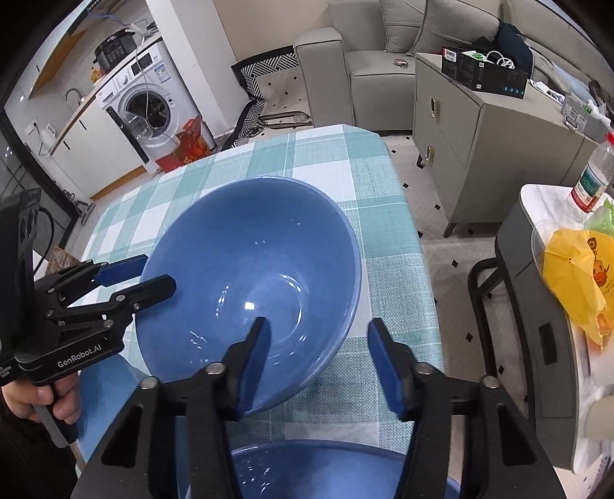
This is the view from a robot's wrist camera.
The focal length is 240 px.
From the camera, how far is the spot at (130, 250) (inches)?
12.2 in

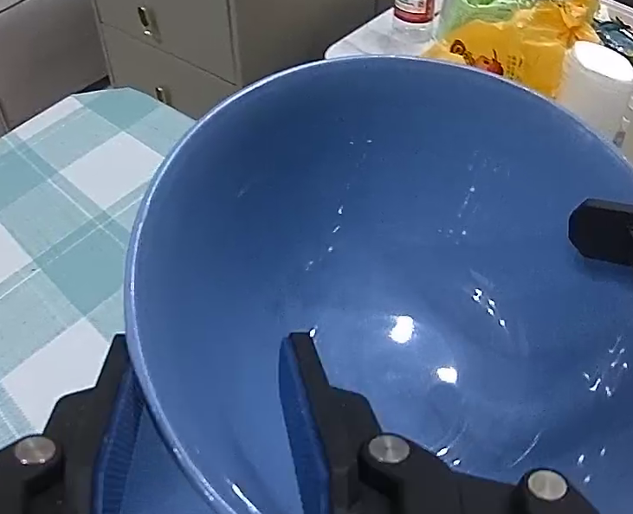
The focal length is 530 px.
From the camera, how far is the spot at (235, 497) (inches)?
4.1 in

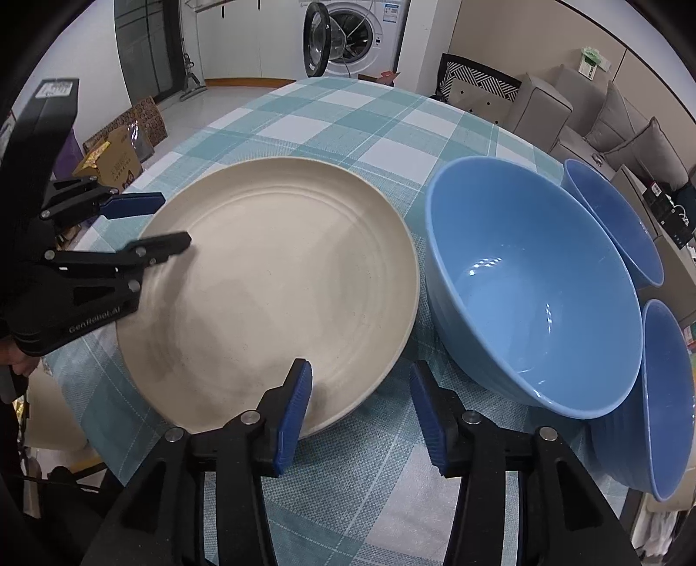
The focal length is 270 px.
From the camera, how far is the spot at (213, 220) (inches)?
7.2 in

